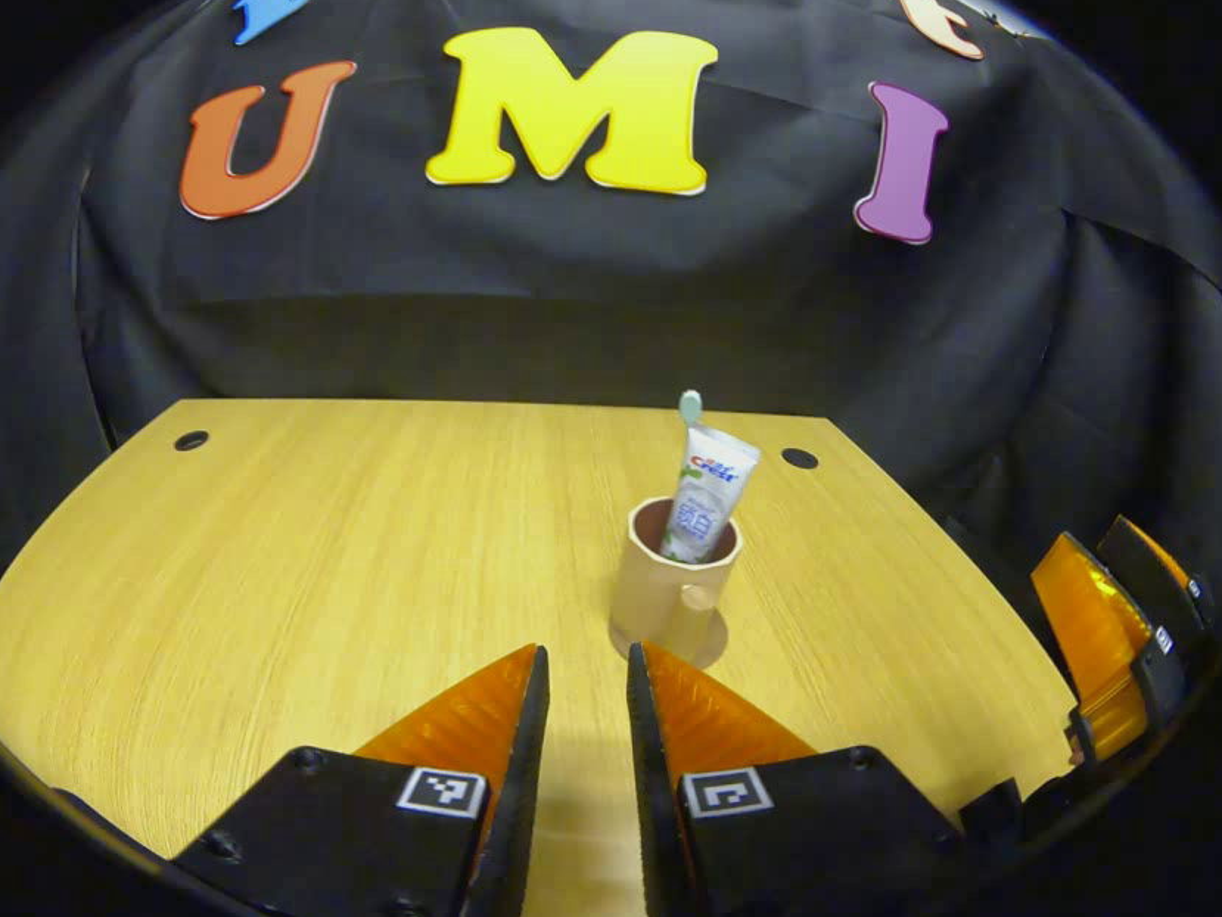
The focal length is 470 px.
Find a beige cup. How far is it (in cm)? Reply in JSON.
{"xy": [669, 593], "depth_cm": 25.9}
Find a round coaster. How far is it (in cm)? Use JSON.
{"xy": [708, 649], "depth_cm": 29.6}
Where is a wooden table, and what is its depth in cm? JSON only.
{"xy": [307, 556], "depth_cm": 32.9}
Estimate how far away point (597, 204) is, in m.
0.441
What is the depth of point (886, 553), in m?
0.394
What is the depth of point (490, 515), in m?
0.407
